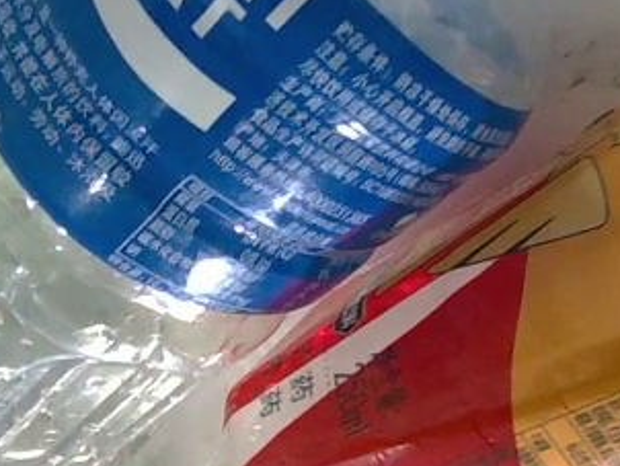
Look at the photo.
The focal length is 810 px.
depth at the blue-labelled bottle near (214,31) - 83 mm
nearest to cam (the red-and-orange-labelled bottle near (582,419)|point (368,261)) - the red-and-orange-labelled bottle near (582,419)
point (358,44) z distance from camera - 82 mm
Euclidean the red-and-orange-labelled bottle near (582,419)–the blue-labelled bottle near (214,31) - 57 mm
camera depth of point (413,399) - 99 mm
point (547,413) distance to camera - 89 mm
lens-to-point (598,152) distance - 95 mm
